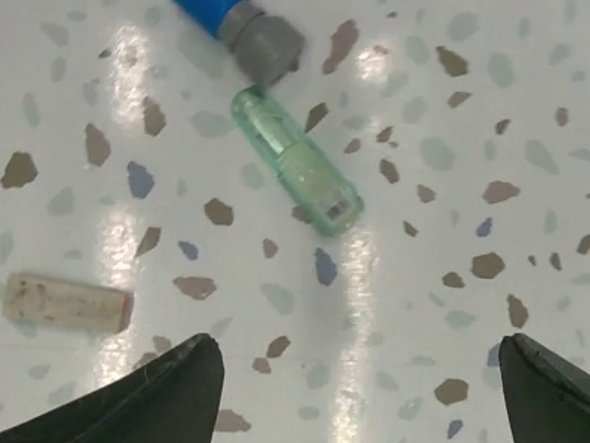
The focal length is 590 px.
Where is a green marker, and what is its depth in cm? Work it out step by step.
Location: (319, 190)
Opposite edges: (245, 90), (348, 225)
Apparent size = √((348 − 245)² + (225 − 90)²) = 170 px
True size ≈ 8.5 cm
Distance = focal length × true size ÷ apparent size = 590 × 8.5 ÷ 170 = 29.5 cm
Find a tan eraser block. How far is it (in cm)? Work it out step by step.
Location: (42, 300)
Opposite edges: (5, 294), (127, 314)
Apparent size = √((127 − 5)² + (314 − 294)²) = 124 px
True size ≈ 5.6 cm
Distance = focal length × true size ÷ apparent size = 590 × 5.6 ÷ 124 = 26.6 cm
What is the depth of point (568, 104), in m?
0.328
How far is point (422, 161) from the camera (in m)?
0.317
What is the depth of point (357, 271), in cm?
31.4
